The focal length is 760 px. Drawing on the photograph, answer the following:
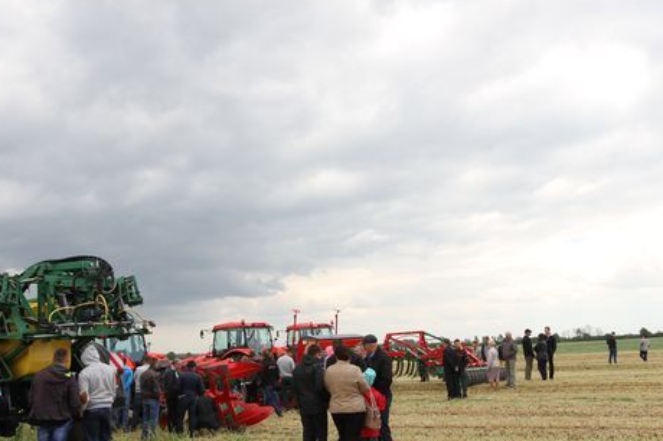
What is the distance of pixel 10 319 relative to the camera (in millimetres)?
8947

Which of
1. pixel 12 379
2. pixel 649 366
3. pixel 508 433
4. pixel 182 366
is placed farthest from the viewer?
pixel 649 366

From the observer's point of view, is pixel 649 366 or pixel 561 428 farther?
pixel 649 366

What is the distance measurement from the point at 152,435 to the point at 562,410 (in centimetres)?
791

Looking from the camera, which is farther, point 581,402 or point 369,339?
point 581,402

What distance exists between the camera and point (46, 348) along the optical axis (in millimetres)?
9212

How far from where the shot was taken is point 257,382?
16710 millimetres

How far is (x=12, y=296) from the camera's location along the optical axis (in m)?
8.79

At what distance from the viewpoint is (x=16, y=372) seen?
9398 mm

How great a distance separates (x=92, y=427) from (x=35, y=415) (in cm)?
74

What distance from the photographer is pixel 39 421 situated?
325 inches

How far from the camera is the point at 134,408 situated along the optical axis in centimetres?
1454

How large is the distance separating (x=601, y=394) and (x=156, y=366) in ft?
35.5

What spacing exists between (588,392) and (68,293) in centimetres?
1390

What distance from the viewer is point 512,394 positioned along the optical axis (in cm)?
1919

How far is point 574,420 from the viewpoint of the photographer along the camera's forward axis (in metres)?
13.3

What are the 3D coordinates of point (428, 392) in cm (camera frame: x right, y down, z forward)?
(270, 481, 2100)

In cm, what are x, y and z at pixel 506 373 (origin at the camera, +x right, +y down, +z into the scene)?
(525, 463, 2277)

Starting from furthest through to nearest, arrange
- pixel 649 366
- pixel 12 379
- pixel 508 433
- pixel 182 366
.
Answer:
pixel 649 366
pixel 182 366
pixel 508 433
pixel 12 379

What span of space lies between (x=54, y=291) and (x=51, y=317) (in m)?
0.32

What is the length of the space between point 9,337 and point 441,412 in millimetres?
9321

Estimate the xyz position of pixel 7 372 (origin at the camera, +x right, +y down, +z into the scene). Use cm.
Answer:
(-406, 191, 931)

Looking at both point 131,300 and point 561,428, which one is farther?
point 561,428
